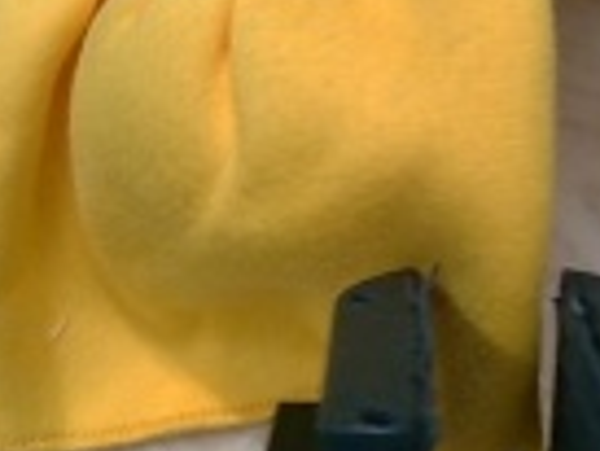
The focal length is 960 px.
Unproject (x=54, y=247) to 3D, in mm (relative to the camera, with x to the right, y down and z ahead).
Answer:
(-36, 4, 146)

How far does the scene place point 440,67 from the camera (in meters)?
0.098

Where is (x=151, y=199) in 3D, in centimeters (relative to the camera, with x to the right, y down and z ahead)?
(-1.8, -0.3, 12.1)

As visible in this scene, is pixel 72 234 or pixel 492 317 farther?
pixel 72 234

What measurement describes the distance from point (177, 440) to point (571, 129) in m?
0.081

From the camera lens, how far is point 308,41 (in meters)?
0.123

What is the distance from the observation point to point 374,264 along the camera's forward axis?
106 mm

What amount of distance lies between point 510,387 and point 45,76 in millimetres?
88

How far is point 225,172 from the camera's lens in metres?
0.114

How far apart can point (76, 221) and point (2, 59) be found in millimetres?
28

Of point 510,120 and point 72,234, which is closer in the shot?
point 510,120

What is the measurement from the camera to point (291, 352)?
12.7cm

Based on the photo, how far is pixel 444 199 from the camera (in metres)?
0.096

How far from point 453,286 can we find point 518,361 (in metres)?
0.010

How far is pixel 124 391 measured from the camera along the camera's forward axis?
5.62 inches

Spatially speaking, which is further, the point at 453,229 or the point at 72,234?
the point at 72,234

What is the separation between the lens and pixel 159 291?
0.424 feet

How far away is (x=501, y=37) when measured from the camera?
0.324ft

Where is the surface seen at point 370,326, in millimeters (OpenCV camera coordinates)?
(7, 9, 87)

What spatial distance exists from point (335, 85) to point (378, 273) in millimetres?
22

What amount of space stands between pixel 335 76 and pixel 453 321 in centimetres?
3.1
